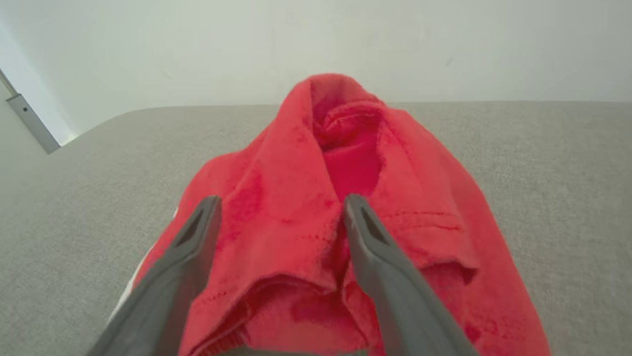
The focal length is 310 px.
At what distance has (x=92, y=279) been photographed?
201 millimetres

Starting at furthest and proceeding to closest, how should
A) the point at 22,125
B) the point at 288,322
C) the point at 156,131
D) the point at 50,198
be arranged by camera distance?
the point at 22,125
the point at 156,131
the point at 50,198
the point at 288,322

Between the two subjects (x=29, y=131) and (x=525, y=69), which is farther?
(x=29, y=131)

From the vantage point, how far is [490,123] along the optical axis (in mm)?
277

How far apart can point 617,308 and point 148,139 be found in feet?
1.465

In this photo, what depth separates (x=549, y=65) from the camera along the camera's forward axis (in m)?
0.411

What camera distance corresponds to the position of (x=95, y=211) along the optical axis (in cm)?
26.6

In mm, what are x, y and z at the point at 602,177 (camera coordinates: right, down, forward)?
(180, -1, 196)

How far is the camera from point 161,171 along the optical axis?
0.301 metres

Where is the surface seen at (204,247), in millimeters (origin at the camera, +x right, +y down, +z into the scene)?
(-32, 20, 84)

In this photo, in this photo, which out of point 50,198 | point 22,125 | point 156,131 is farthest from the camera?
point 22,125

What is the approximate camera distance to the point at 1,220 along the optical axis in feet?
0.988

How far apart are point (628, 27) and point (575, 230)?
0.359m

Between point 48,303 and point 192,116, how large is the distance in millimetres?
297

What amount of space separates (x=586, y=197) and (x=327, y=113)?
16.4cm

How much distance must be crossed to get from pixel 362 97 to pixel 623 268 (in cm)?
15.0

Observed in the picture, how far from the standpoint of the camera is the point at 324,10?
47.3 cm

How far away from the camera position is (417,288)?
0.071m

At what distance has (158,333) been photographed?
0.193 ft

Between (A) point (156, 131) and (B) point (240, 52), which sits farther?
(B) point (240, 52)

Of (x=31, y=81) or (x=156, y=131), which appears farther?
(x=31, y=81)

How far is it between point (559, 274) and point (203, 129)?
359 millimetres

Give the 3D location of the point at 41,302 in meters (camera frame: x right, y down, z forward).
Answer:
(-0.199, 0.090, 0.195)
